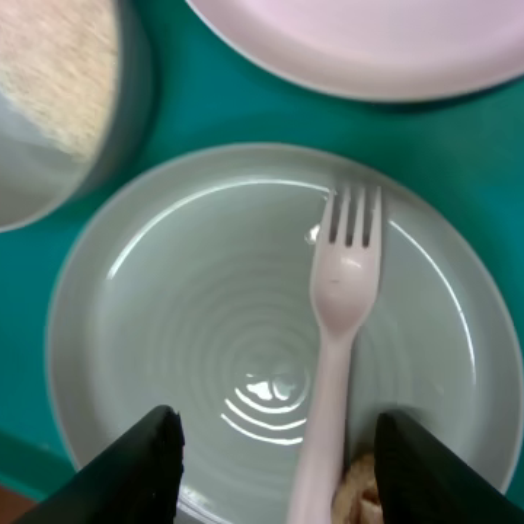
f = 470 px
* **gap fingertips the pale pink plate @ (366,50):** 5.3 in
